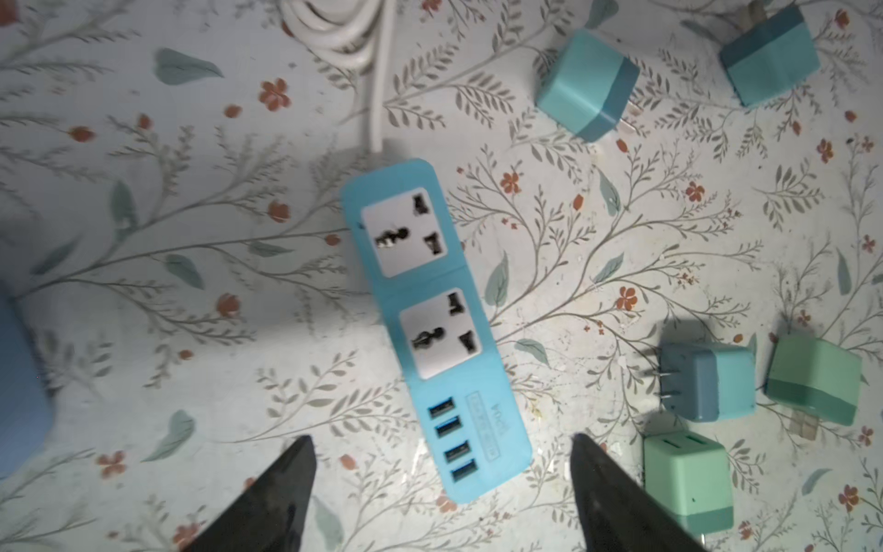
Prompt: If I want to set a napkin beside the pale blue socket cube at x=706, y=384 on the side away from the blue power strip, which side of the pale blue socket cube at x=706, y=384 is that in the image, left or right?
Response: right

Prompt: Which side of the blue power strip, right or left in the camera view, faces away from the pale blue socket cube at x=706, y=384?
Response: left

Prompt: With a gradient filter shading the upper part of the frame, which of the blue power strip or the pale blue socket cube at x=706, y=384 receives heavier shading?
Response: the blue power strip

